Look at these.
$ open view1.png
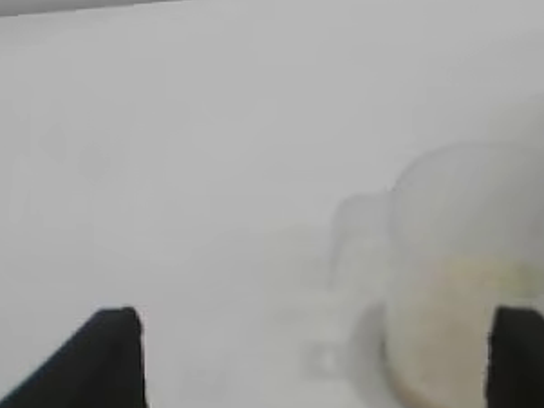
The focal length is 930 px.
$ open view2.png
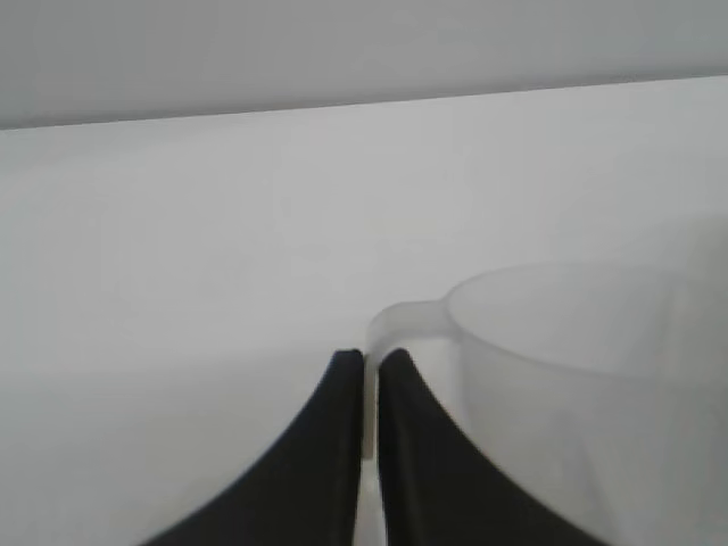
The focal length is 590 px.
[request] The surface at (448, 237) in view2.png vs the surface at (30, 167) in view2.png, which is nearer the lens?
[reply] The nearer one is the surface at (448, 237) in view2.png.
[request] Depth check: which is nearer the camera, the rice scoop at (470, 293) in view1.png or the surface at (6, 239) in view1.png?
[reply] The rice scoop at (470, 293) in view1.png sits closer.
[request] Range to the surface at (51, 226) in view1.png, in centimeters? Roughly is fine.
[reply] 39 centimetres, roughly.
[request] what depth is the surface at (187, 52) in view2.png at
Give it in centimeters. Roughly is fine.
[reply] Roughly 34 centimetres.
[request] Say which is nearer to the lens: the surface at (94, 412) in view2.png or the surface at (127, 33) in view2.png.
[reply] That's the surface at (94, 412) in view2.png.
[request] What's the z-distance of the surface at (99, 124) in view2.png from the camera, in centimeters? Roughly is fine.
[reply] The surface at (99, 124) in view2.png sits about 36 centimetres away.
